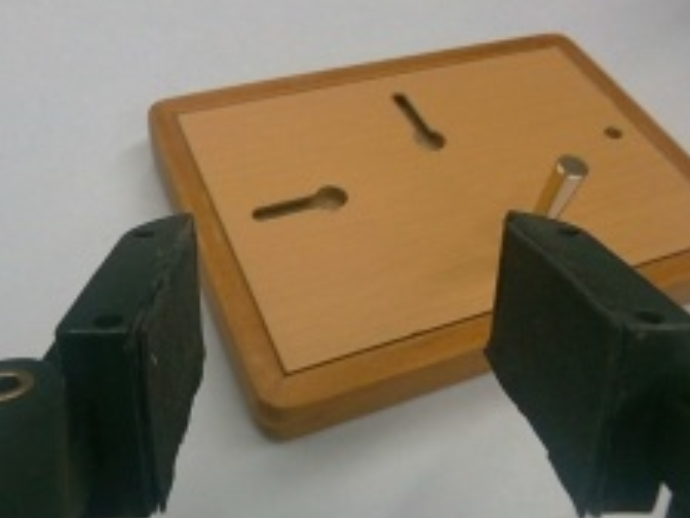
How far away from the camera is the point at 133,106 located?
10.11 inches

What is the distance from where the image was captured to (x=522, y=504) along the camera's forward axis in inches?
6.82

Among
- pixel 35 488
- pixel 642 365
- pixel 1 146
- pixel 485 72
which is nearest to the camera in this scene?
pixel 35 488

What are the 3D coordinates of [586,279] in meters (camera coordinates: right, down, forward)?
(0.031, 0.003, 0.089)

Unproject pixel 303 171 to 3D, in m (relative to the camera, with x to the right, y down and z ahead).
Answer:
(-0.014, -0.027, 0.213)

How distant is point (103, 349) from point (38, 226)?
0.156 metres

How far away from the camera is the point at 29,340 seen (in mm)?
186

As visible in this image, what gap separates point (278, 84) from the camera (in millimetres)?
240

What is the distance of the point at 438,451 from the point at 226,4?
0.226m

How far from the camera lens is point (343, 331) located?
17.6 centimetres

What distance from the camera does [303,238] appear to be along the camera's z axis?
0.638ft

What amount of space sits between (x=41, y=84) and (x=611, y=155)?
0.700 ft

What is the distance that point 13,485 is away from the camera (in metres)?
0.058

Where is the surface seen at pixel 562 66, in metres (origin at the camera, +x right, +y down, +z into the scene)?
(0.083, -0.074, 0.267)

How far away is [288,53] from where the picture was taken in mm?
290

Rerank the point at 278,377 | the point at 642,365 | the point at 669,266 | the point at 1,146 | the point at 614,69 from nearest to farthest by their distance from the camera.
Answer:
the point at 642,365 < the point at 278,377 < the point at 669,266 < the point at 1,146 < the point at 614,69

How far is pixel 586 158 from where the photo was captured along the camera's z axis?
23.3cm

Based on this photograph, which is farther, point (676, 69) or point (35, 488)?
point (676, 69)

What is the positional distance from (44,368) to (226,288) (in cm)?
10.6

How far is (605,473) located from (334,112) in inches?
6.77

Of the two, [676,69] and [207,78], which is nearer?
[207,78]

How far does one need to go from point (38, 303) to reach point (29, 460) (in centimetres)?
14.6

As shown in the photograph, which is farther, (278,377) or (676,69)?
(676,69)
